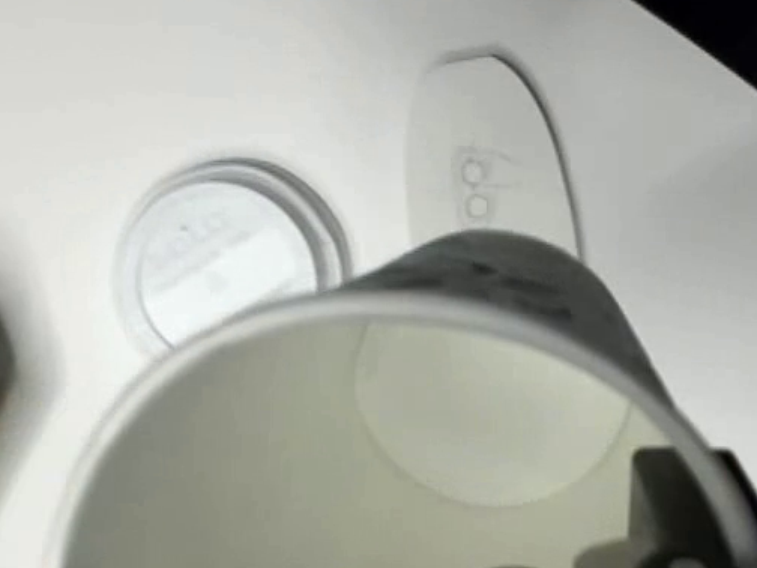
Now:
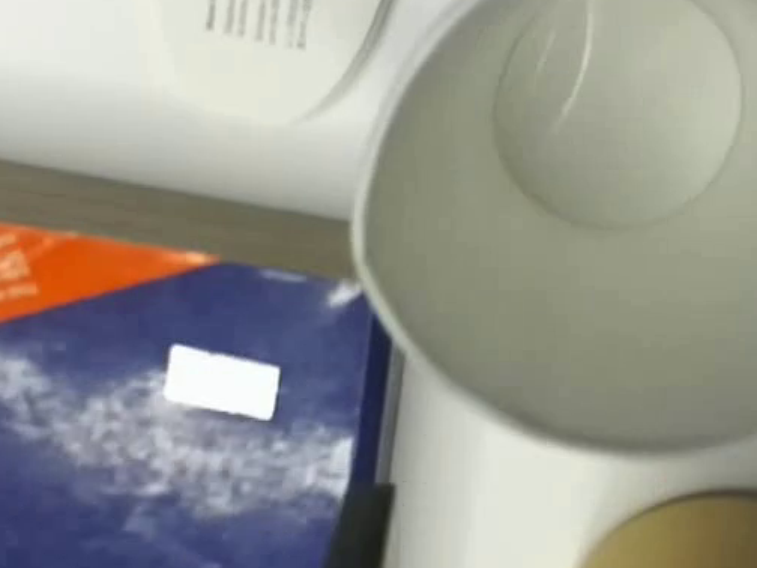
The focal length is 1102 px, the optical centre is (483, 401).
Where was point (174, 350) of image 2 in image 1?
out of view
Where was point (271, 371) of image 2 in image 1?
out of view
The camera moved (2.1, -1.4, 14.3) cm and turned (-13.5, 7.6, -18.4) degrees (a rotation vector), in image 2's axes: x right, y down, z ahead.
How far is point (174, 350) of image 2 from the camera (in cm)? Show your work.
Match in image 1: out of view, so can't triangulate
Estimated depth ≈ 26.4 cm
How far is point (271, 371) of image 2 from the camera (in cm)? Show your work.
Match in image 1: out of view, so can't triangulate
Estimated depth ≈ 26.5 cm
